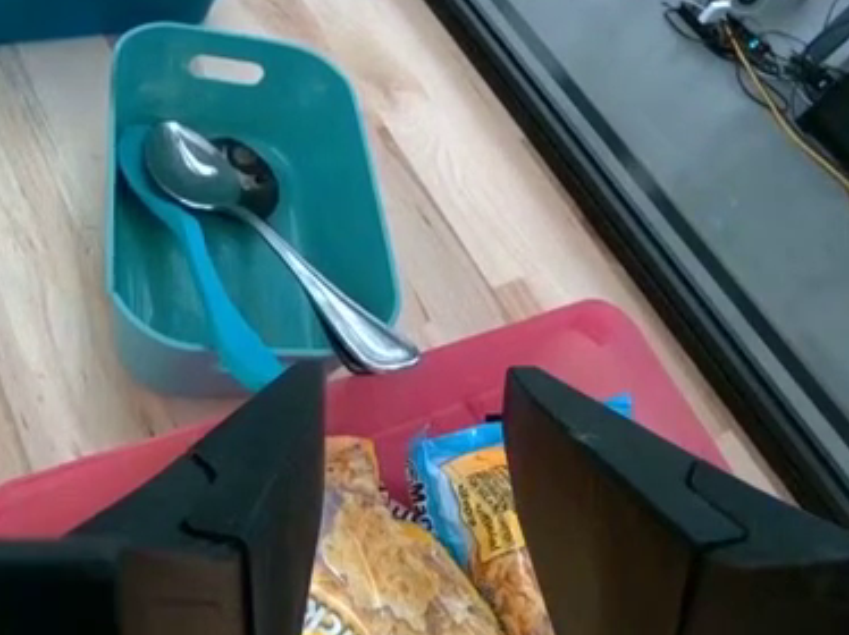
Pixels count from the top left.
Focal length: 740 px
Which side of the frame should the arm head for if it wants to avoid the red tray at (584, 343): left or right? Answer: left
If the camera wanted to lean toward the red tray at (584, 343), which way would it lean, right or left? Answer: right
In the camera image, which side of the silver spoon at (191, 171), left or right, is the one farther from the gripper? Answer: left
